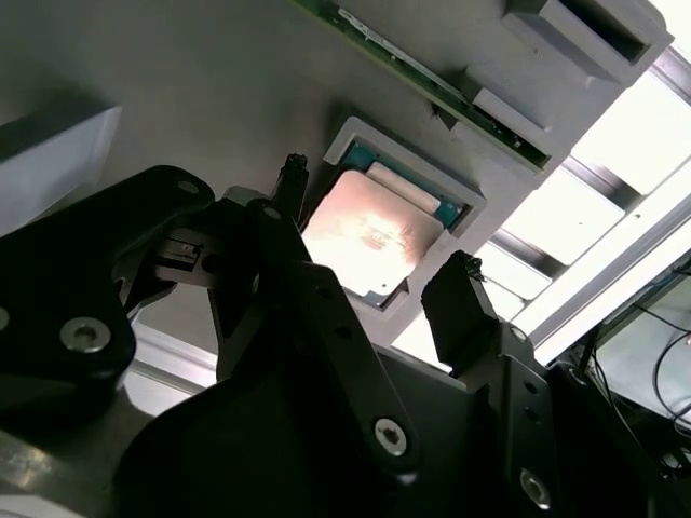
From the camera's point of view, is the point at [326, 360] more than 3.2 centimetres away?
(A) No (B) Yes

B

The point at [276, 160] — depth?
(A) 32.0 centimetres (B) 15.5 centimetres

B

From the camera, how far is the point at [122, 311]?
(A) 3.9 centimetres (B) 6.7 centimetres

B

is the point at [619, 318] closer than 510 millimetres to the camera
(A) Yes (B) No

B

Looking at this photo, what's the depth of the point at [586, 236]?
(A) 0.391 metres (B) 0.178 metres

B

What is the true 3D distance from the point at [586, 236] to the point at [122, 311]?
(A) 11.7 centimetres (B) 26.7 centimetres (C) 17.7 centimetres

C

